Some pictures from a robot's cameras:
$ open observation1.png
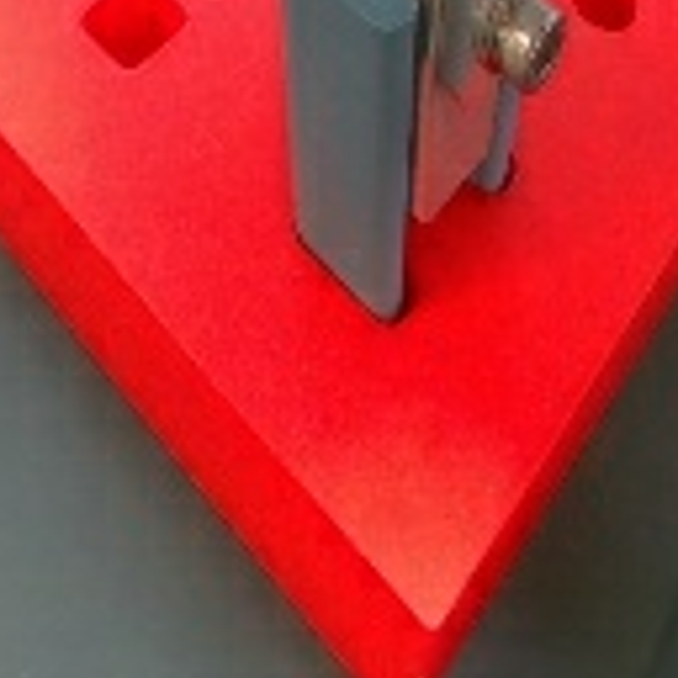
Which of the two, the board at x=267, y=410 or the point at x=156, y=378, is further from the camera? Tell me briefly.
The point at x=156, y=378 is deeper.
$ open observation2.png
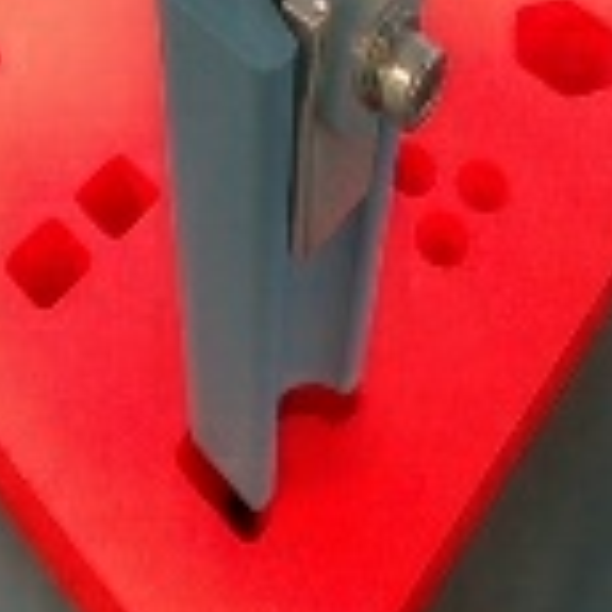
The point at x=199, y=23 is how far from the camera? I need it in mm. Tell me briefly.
It's roughly 118 mm from the lens.
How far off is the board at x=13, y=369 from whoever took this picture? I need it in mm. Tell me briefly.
The depth is 199 mm.
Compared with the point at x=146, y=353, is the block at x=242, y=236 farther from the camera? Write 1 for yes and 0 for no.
0
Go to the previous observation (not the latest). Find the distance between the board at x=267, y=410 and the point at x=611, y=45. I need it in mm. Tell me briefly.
About 101 mm apart.
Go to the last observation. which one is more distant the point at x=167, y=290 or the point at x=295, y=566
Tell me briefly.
Farther: the point at x=167, y=290
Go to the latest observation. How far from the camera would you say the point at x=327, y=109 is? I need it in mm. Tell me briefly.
It's roughly 127 mm from the lens.
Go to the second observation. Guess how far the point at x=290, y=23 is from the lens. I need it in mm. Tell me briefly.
Depth: 120 mm.
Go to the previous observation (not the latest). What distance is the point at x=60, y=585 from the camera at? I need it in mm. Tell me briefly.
Estimated at 175 mm.
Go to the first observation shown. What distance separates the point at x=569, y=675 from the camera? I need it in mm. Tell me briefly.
Maybe 172 mm.
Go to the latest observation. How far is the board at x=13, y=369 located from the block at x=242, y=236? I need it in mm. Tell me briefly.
Looks like 89 mm.
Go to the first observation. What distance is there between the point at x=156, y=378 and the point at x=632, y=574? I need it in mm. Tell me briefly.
Roughly 107 mm in a straight line.
